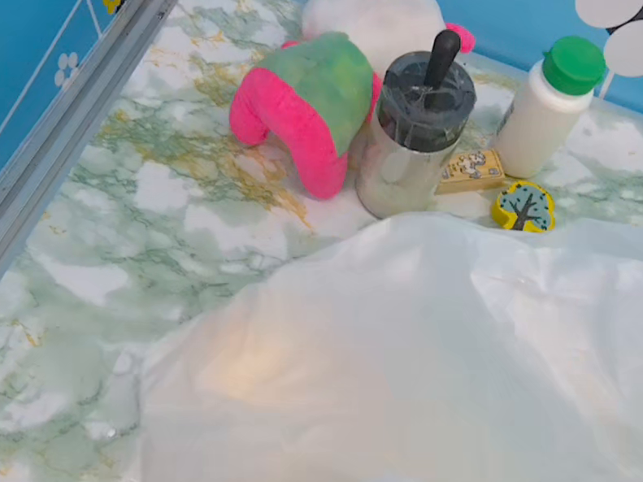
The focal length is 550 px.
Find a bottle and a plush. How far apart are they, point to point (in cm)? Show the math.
Bottle: pixel (553, 97), depth ~ 40.1 cm
Plush: pixel (305, 100), depth ~ 39.3 cm
Difference across the image ~ 18.2 cm
Depth difference = 40.1 - 39.3 = 0.8 cm
Straight-line distance = sqrt(difference across the image**2 + depth difference**2) = sqrt(18.2**2 + 0.8**2) = 18.2 cm
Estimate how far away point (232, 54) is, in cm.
49.9
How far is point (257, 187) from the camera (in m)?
0.446
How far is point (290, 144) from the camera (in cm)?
40.9
